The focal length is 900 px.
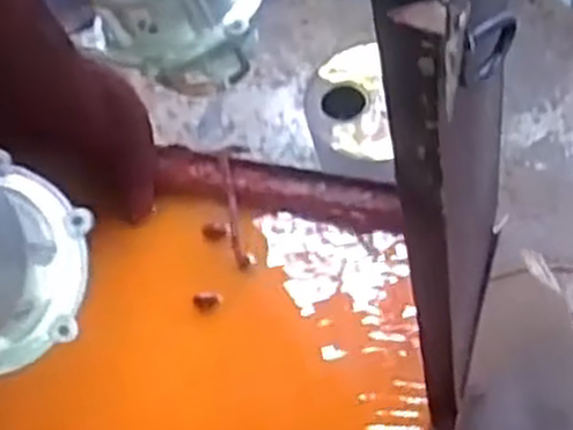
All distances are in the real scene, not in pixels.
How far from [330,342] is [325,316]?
0.049 meters

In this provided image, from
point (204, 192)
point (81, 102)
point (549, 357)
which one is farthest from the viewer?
point (549, 357)

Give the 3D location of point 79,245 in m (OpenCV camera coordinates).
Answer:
(-0.134, 0.021, 0.665)

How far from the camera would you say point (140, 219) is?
1302 mm

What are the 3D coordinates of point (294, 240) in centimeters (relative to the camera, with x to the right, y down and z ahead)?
(1.6, 3.6, 130.1)

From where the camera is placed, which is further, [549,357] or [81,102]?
[549,357]

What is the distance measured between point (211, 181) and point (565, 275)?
0.748 meters

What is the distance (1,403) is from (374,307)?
1.548ft

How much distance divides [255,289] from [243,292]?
16 mm

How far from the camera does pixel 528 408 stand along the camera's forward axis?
5.048ft

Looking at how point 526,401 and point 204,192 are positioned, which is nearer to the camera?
point 204,192

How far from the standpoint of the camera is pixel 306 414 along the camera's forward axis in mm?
1231

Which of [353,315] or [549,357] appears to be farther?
[549,357]

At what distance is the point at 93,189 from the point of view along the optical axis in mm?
1242

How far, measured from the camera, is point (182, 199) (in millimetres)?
1316

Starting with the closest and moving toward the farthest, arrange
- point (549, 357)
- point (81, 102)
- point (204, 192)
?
point (81, 102) < point (204, 192) < point (549, 357)

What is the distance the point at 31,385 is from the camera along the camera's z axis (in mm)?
1239

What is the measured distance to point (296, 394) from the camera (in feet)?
4.065

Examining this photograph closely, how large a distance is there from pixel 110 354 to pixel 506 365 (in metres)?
0.681

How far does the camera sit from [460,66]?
0.526 meters

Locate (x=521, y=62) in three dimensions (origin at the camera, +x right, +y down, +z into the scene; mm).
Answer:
(512, -338, 1932)

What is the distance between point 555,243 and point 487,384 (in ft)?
1.178

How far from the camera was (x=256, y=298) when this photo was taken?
1.270m
